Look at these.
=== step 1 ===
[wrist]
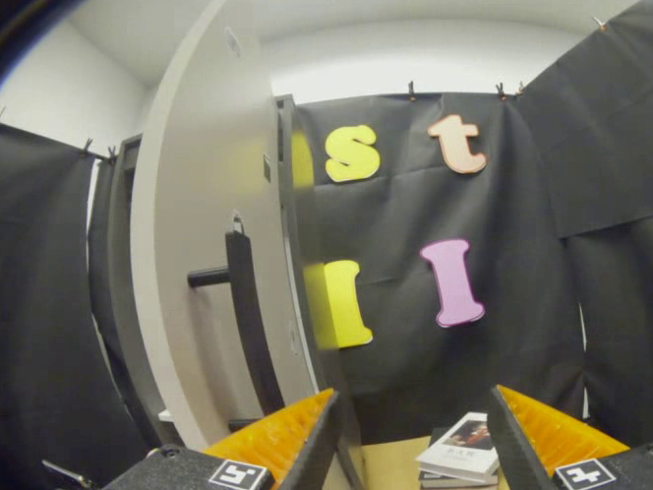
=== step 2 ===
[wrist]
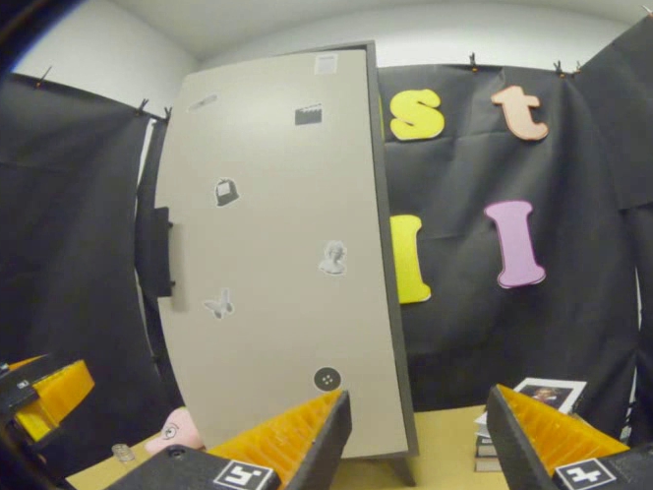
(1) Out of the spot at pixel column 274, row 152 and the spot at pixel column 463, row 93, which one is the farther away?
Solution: spot at pixel column 463, row 93
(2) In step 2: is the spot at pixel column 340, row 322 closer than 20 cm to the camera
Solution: No.
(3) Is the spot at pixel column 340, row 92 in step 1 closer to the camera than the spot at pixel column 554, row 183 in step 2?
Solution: No.
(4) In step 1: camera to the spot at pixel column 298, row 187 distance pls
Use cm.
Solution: 53
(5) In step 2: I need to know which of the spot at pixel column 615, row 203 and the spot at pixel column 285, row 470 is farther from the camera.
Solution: spot at pixel column 615, row 203
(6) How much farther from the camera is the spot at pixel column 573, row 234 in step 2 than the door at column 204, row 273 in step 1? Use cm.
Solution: 56
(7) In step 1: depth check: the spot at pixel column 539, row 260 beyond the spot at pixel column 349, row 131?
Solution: No.
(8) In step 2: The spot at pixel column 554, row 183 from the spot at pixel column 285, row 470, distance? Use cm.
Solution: 101
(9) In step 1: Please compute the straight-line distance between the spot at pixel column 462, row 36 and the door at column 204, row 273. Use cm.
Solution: 176
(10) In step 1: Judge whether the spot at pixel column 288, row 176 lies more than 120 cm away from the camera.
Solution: No.
